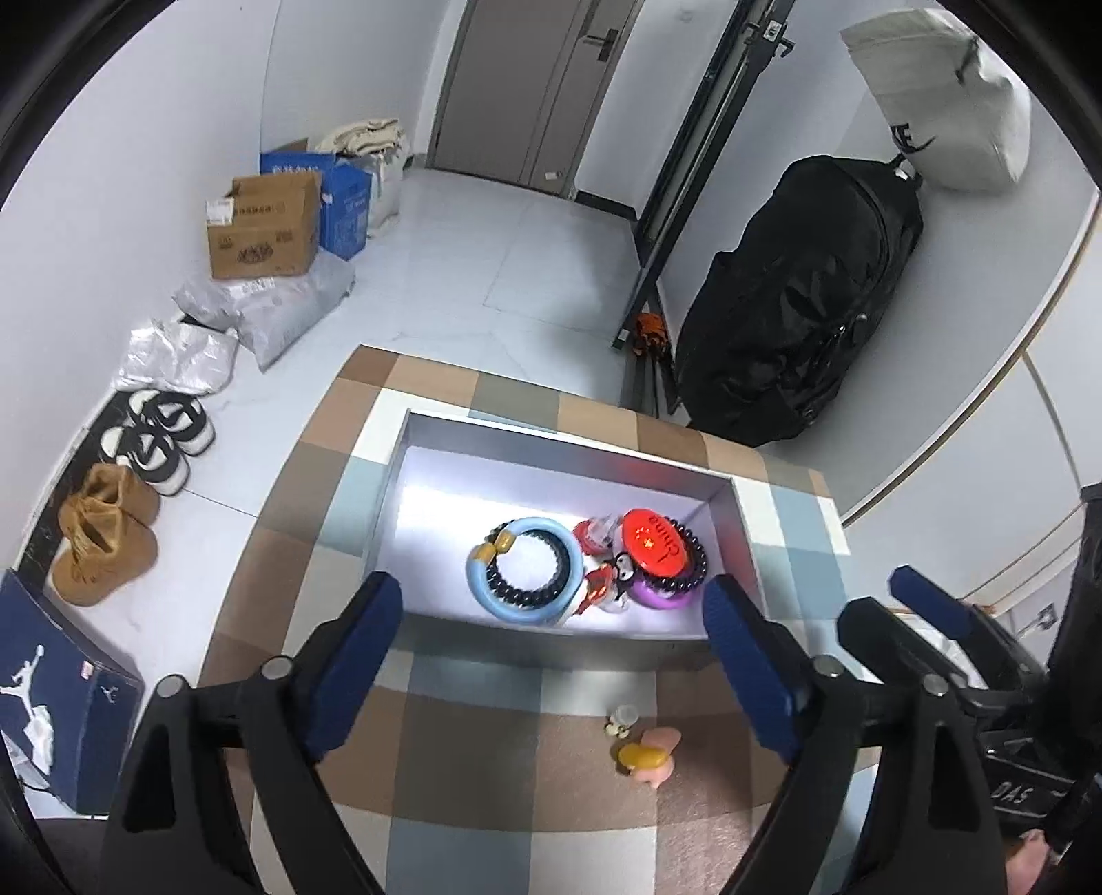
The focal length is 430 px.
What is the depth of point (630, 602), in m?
0.23
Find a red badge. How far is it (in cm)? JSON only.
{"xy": [652, 542], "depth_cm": 21.5}
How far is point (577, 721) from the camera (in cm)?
18.1
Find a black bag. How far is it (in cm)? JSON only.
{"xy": [786, 309], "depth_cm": 40.4}
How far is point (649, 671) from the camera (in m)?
0.21
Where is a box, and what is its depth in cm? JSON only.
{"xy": [262, 231], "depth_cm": 66.9}
